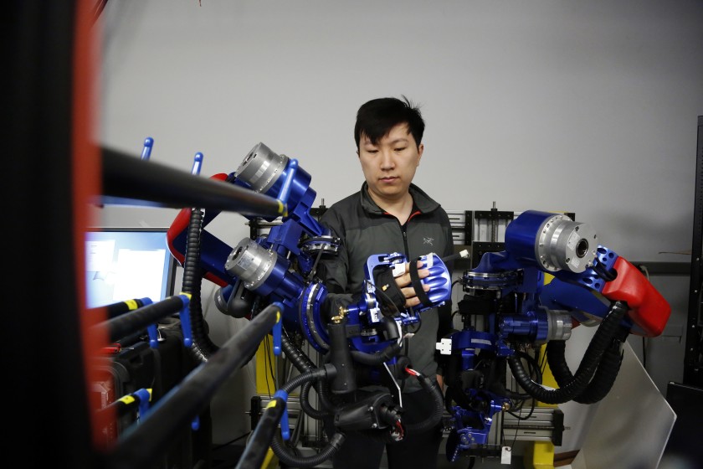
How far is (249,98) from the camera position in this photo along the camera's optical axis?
7.38 feet

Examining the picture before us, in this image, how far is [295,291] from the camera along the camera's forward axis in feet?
3.30

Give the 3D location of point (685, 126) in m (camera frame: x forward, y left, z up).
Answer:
(2.22, -1.79, 0.58)

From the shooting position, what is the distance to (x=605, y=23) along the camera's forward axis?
7.16ft

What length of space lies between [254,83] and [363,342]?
1.73m

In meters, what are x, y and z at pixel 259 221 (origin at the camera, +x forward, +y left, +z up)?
(2.06, 0.46, 0.06)

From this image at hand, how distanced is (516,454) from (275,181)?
7.02ft

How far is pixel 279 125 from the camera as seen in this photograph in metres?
2.25

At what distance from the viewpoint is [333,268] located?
120 cm

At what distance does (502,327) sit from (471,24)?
5.60 ft

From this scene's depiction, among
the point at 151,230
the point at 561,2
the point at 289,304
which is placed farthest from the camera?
the point at 561,2

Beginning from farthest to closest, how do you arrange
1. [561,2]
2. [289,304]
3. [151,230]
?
[561,2] → [151,230] → [289,304]

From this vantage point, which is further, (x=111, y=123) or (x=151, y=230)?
(x=111, y=123)

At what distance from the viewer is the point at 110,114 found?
2.30 meters

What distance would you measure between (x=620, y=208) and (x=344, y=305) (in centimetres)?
197

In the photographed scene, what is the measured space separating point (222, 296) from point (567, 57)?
2151 mm

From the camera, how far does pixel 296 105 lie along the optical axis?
224cm

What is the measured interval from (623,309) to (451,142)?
138 centimetres

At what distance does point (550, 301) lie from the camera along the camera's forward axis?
1335 mm

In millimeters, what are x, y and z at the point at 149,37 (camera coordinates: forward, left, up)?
(2248, 1101, 1074)

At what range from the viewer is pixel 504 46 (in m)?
2.20

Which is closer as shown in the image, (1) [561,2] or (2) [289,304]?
(2) [289,304]

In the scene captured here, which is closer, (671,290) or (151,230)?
(151,230)
